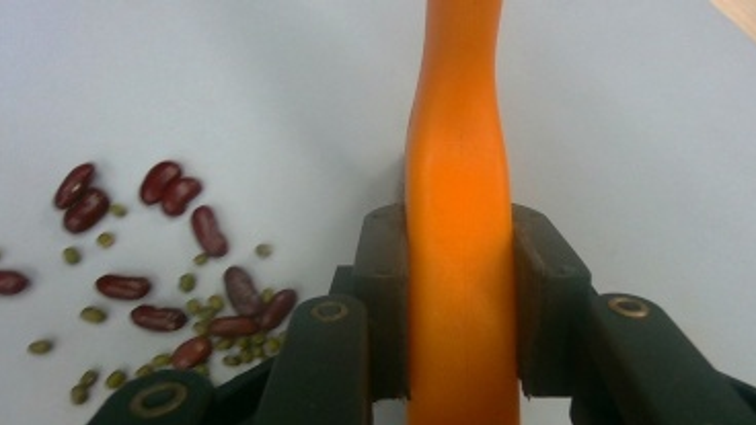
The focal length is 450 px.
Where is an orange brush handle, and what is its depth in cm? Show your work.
Location: (463, 407)
Endpoints: (409, 246), (510, 246)
Span in pixels = 510 - 409 = 101 px
Actual span ≈ 2.0 cm
Distance = focal length * actual span / span in pixels = 450 * 2.0 / 101 = 8.9 cm
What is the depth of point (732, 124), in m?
0.198
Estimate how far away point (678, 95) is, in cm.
19.5
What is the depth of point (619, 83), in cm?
19.0
